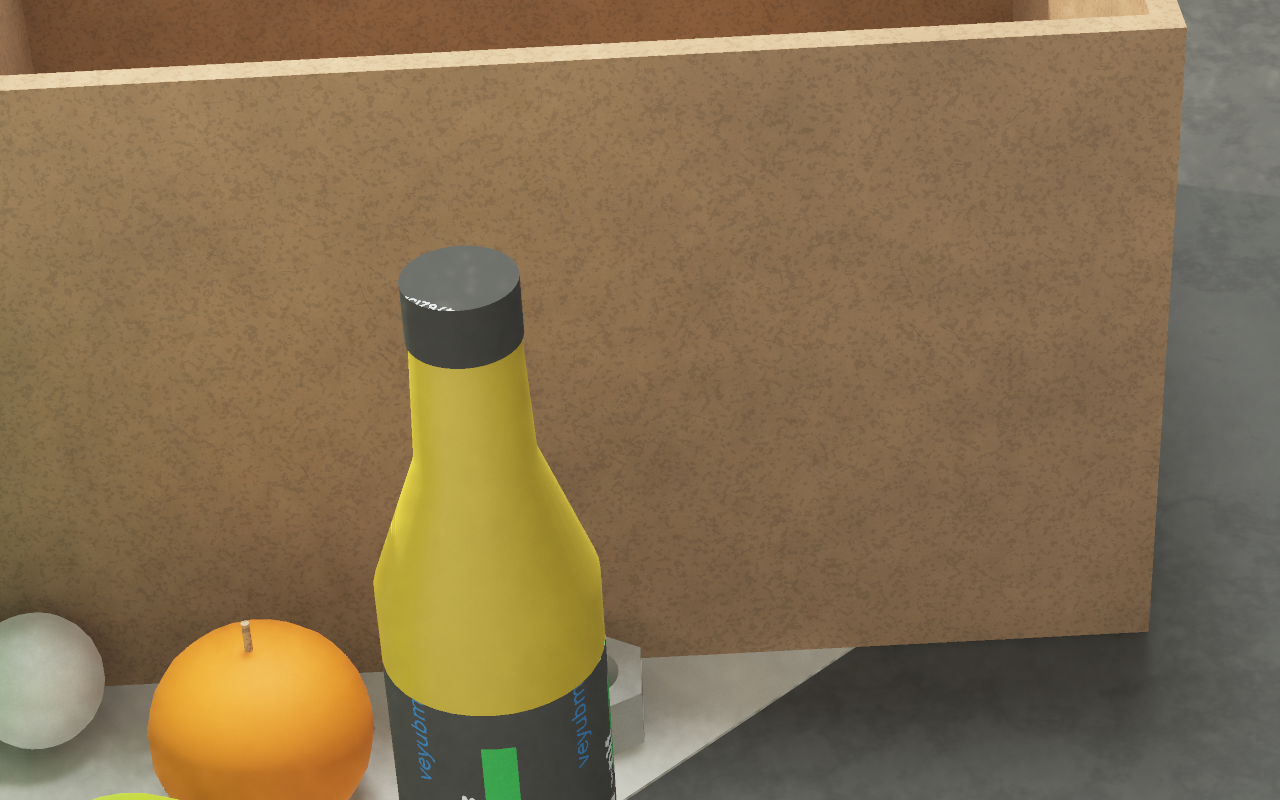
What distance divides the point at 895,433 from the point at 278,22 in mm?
360

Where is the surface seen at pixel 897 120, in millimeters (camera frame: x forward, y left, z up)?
(875, -74, 80)

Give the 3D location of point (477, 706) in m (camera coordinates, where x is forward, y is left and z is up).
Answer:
(0.788, 0.042, -0.079)

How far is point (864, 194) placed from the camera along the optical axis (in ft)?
2.92

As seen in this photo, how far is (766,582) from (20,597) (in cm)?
23.7

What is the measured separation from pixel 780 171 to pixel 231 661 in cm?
21.6

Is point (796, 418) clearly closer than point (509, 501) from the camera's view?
No

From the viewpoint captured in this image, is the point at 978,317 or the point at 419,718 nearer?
the point at 419,718

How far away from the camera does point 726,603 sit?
3.197 ft

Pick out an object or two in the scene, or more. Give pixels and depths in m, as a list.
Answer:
- ball [46, 680]: 0.937 m

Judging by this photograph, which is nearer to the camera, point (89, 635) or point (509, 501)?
point (509, 501)

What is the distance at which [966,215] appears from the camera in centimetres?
89.4

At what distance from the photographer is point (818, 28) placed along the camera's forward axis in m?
1.18

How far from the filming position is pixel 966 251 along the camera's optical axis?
2.956 feet

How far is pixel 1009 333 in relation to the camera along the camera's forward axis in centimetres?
91.8

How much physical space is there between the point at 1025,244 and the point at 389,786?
0.26 meters

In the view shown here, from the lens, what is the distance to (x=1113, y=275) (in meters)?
0.91

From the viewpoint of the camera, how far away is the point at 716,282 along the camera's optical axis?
905 mm
